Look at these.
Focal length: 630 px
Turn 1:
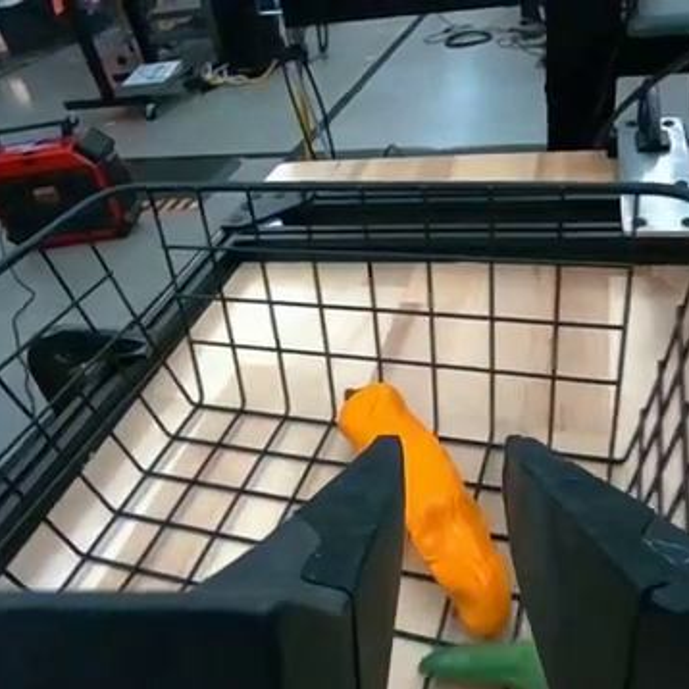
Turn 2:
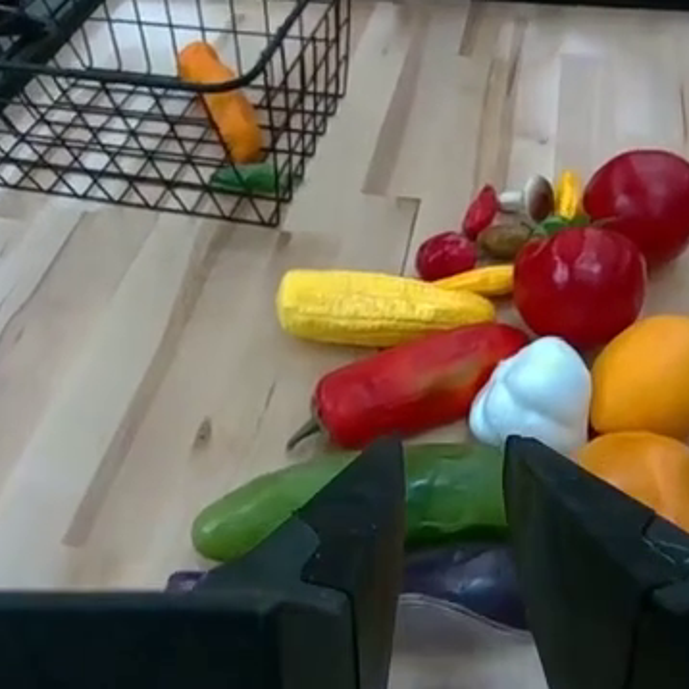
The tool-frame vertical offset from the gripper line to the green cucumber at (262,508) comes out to 10 cm down.
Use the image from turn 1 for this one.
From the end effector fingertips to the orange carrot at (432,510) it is 14 cm.
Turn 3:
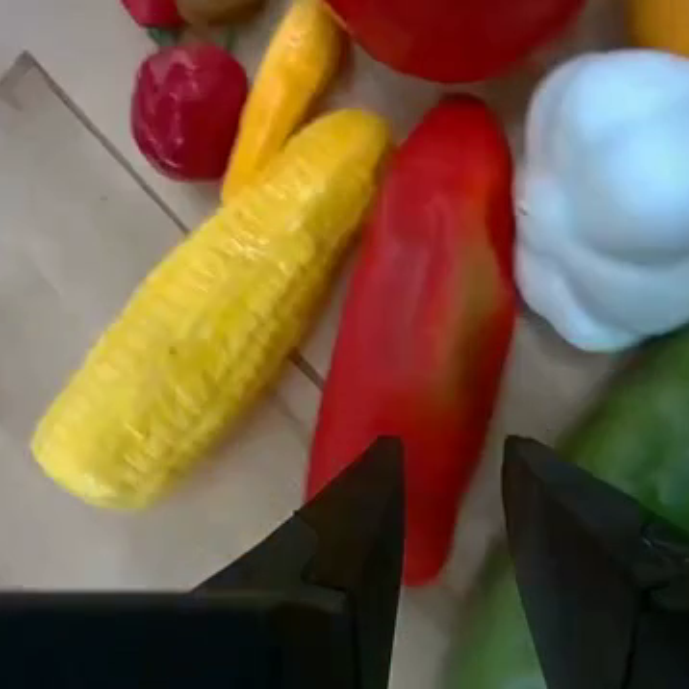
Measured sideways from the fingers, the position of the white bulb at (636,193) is 3 cm right.
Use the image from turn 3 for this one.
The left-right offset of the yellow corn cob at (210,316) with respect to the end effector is 5 cm left.
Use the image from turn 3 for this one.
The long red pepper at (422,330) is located 4 cm from the end effector's fingertips.
